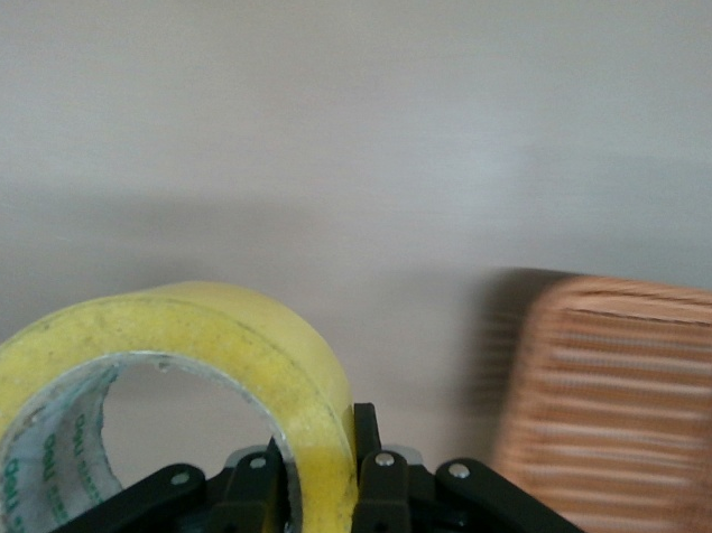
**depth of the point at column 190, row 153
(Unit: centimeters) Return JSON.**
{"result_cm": 29.9}

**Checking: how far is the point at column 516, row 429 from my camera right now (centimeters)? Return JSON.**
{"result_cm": 29.4}

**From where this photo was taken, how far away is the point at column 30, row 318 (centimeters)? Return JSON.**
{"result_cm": 31.1}

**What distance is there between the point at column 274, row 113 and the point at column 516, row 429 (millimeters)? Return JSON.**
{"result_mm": 273}

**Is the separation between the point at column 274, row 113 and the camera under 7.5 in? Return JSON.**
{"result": false}

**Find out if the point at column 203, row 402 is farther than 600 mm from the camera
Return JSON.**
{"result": false}

